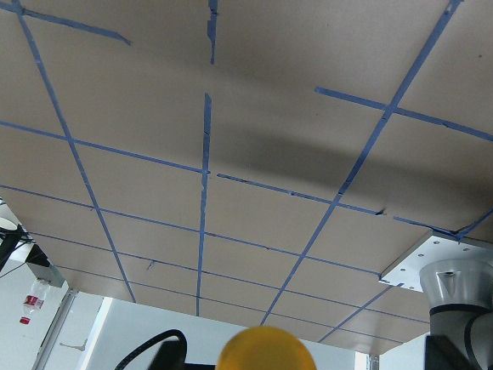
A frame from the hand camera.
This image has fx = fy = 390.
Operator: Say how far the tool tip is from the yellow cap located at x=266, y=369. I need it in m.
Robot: 0.021 metres
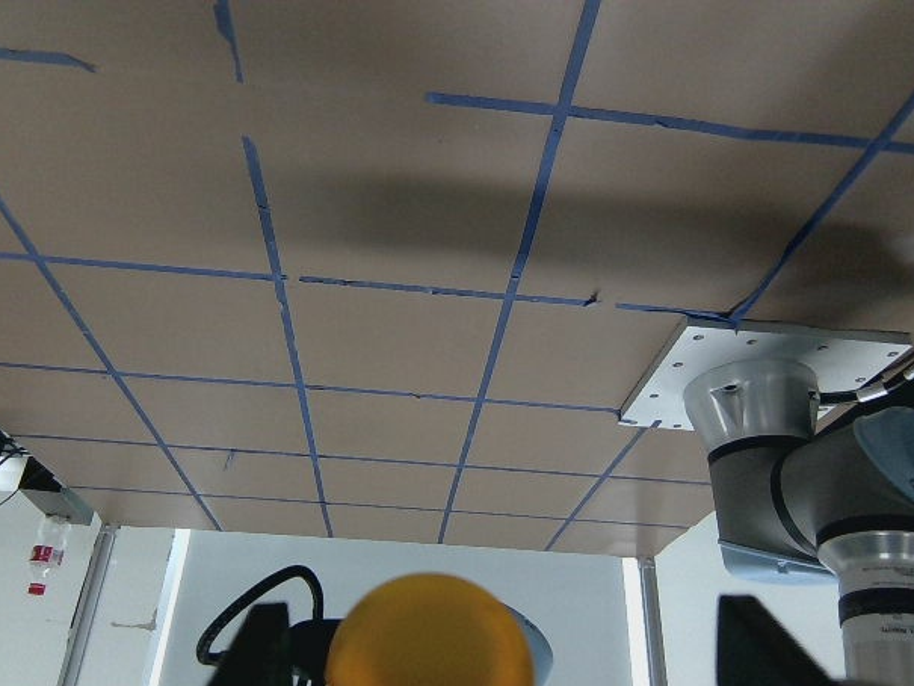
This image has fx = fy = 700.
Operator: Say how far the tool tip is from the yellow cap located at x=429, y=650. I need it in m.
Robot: 0.018 metres
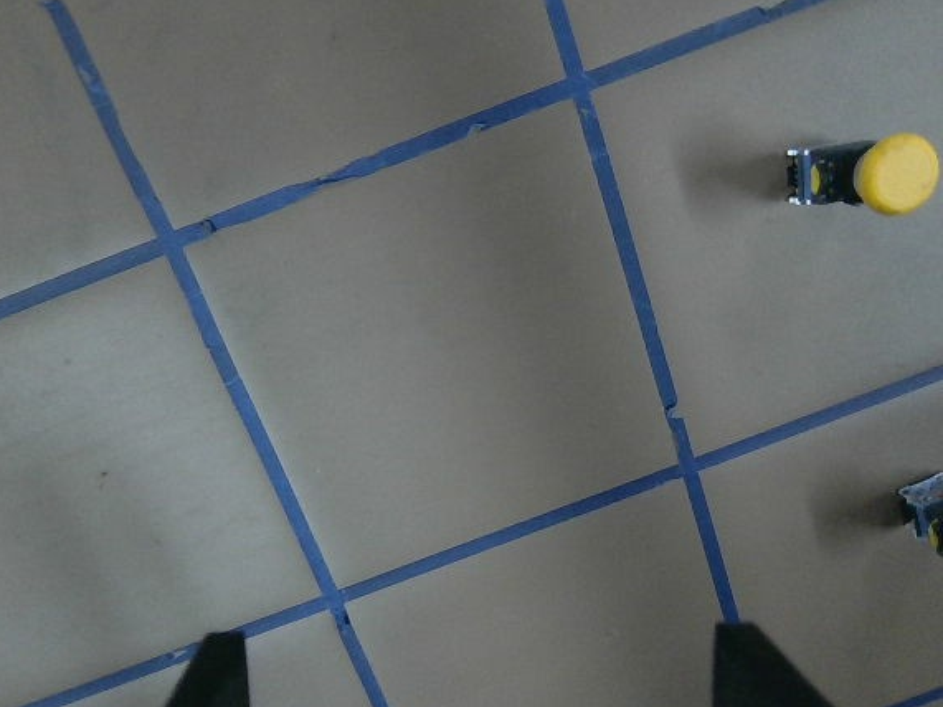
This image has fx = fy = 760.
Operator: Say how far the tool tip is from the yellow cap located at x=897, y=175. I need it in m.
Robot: 0.329 metres
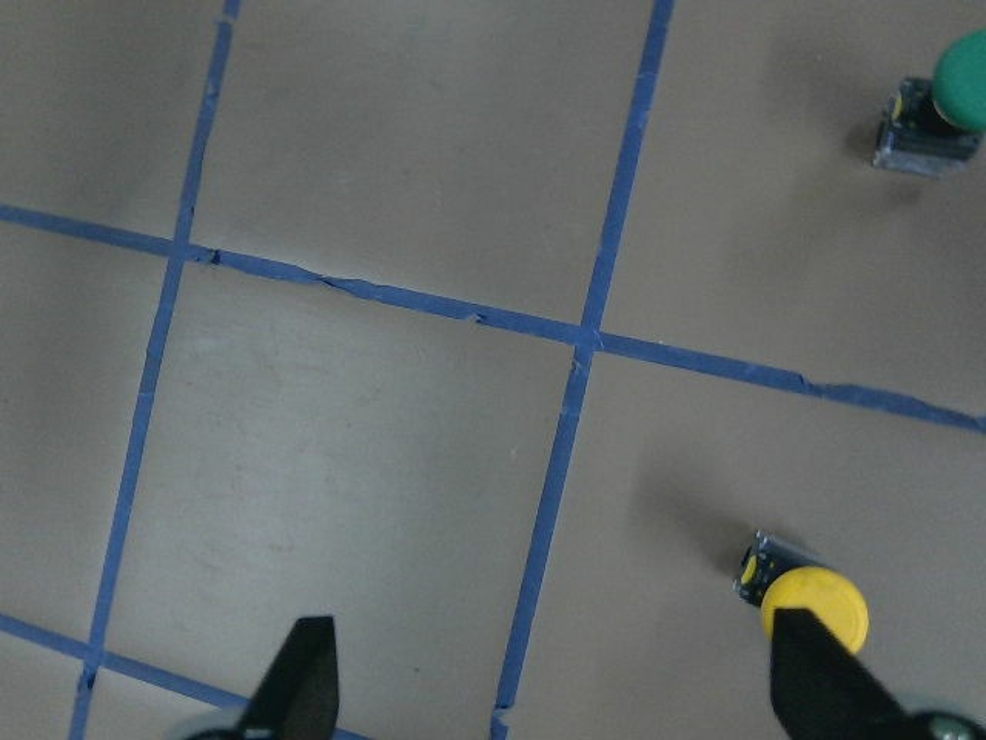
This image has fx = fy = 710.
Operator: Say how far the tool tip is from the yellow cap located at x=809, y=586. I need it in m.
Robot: 0.156 metres
